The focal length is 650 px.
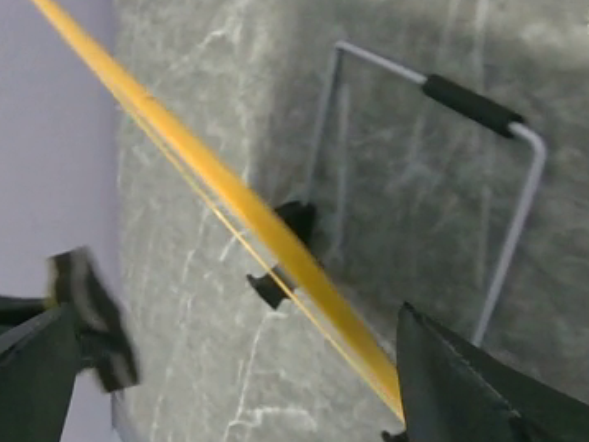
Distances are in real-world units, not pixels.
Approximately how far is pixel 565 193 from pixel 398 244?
0.104 metres

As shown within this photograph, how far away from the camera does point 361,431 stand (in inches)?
15.29

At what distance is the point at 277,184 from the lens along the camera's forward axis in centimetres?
44.3

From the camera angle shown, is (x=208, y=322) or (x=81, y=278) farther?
(x=208, y=322)

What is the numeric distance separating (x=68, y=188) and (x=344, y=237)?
1.718 feet

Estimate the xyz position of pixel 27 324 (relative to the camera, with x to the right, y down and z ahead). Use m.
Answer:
(-0.052, 0.020, 0.122)

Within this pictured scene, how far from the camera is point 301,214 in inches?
15.92

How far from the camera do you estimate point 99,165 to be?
80.4 centimetres

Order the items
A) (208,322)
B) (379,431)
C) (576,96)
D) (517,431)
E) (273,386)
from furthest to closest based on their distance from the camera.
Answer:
(208,322), (273,386), (379,431), (576,96), (517,431)

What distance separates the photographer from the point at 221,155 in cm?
51.8

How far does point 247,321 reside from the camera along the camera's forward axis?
510 millimetres

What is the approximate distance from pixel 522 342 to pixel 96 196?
2.127 ft

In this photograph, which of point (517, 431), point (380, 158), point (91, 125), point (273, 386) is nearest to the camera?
point (517, 431)

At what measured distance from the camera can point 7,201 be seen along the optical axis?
0.767 metres

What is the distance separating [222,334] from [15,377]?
1.512 feet

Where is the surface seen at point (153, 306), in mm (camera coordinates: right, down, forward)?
(-161, 98, 728)

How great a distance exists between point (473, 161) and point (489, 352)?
0.280 feet

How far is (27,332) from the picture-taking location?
0.393 ft

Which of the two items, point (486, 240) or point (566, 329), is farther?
point (486, 240)

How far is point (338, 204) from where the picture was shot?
38.2 centimetres

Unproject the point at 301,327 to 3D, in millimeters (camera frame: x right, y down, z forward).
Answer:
(5, 72, 435)

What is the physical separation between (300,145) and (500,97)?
0.161m

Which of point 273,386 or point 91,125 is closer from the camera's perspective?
point 273,386
